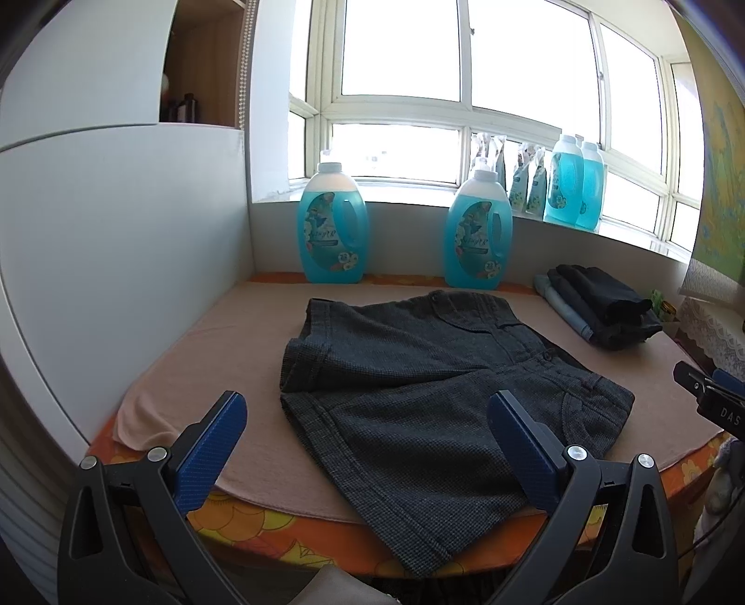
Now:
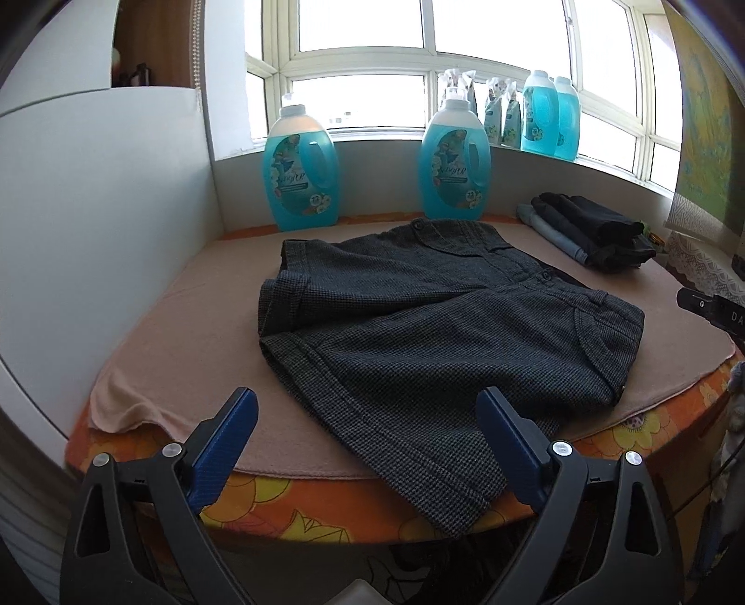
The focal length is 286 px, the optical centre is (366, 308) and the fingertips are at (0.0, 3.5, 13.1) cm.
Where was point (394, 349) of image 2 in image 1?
[396, 420]
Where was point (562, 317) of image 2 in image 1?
[552, 400]
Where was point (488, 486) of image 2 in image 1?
[452, 543]
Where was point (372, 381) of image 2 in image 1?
[373, 446]
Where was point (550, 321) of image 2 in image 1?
[539, 405]
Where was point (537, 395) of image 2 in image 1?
[509, 474]
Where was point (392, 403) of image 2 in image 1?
[387, 466]
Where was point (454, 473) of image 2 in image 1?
[426, 528]
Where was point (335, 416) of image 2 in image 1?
[338, 470]
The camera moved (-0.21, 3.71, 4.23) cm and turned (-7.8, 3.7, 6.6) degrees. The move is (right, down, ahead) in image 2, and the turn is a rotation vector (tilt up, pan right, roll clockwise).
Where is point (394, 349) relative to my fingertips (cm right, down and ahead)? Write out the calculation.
Match in image 1: (396, 420)
Lens distortion: too large to triangulate
Depth by eye ≈ 25.4 cm
Right of the camera = (x − centre x) × depth ÷ focal length = (394 − 366) × 25.4 ÷ 286 = 2.5 cm
Down from the camera = (y − centre y) × depth ÷ focal length = (349 − 308) × 25.4 ÷ 286 = 3.6 cm
Offset = (right, down, depth) − fingertips = (2.5, 3.6, 25.4) − (0.0, 3.5, 13.1) = (2.5, 0.1, 12.3) cm
Between the fingers? no
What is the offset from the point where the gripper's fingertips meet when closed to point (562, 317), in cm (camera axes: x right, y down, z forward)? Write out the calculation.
Match in image 1: (552, 400)
Lens distortion: too large to triangulate
Depth by eye ≈ 27.0 cm
Right of the camera ≈ 22.3 cm
Down from the camera ≈ 1.0 cm
Offset = (right, down, depth) − fingertips = (22.3, 1.0, 27.0) − (0.0, 3.5, 13.1) = (22.3, -2.5, 13.9) cm
Between the fingers? no
